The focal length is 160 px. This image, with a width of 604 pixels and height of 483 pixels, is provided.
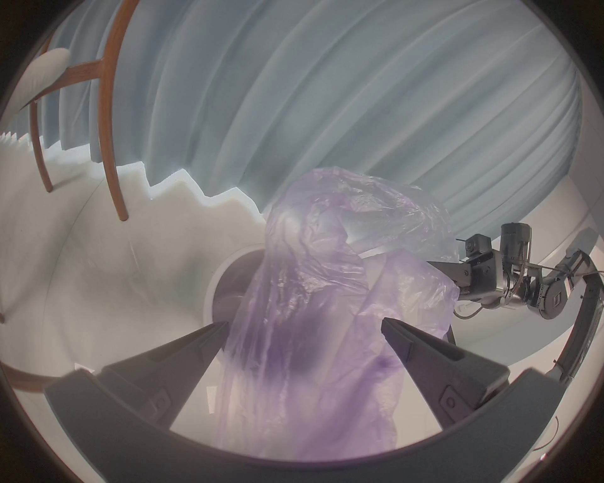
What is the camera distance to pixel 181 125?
314mm

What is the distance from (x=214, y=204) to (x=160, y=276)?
0.968 feet

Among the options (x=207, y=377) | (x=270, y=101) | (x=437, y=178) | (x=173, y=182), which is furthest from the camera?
(x=437, y=178)

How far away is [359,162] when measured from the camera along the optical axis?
46.1cm

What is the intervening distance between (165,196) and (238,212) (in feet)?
0.84

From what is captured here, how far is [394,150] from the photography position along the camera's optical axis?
492 millimetres

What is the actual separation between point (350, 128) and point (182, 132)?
1.607 feet

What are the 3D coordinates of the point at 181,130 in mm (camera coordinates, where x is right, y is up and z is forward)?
(-328, 308, 327)

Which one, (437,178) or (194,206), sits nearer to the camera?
(194,206)

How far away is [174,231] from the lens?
15.38 inches

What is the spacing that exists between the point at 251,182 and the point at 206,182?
15.6 centimetres

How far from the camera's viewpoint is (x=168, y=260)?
348 millimetres

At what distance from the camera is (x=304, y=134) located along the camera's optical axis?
1.295ft

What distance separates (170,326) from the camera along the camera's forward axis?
28.2 cm

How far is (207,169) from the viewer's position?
1.370ft

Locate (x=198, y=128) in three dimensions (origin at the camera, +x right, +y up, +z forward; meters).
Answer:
(-0.286, 0.317, 0.349)

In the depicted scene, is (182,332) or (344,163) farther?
(344,163)

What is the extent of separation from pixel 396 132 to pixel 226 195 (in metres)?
0.60

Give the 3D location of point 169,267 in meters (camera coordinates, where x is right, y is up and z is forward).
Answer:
(-0.336, -0.064, 0.341)

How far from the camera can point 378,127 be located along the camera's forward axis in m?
0.39

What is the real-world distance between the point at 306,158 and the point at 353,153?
0.16 meters

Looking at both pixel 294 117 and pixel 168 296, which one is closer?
pixel 168 296

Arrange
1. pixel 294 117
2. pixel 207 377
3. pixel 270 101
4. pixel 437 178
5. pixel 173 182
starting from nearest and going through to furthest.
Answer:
pixel 207 377 < pixel 270 101 < pixel 294 117 < pixel 173 182 < pixel 437 178
